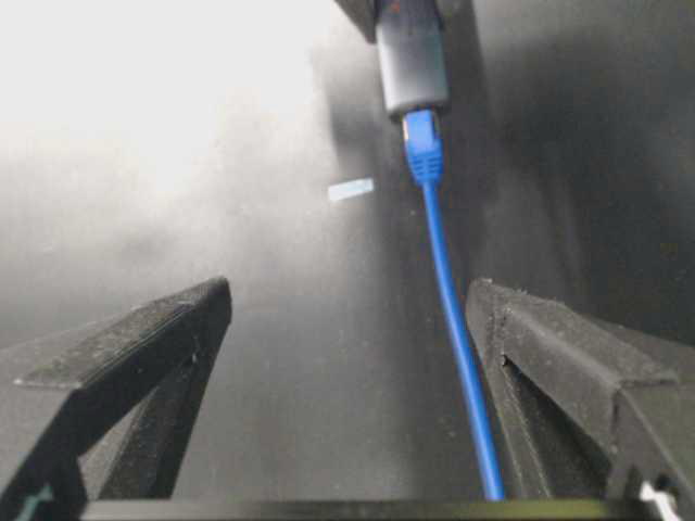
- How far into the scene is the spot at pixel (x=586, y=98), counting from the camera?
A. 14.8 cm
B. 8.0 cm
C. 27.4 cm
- C.
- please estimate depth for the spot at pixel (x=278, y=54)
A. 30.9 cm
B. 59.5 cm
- A.
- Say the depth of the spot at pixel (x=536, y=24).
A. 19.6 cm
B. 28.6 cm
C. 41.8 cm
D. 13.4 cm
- B.
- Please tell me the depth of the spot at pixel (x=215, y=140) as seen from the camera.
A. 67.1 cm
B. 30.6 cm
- B.
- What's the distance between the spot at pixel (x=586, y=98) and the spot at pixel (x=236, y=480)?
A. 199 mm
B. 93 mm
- A.
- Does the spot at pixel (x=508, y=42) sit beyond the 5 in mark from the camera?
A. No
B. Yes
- B.
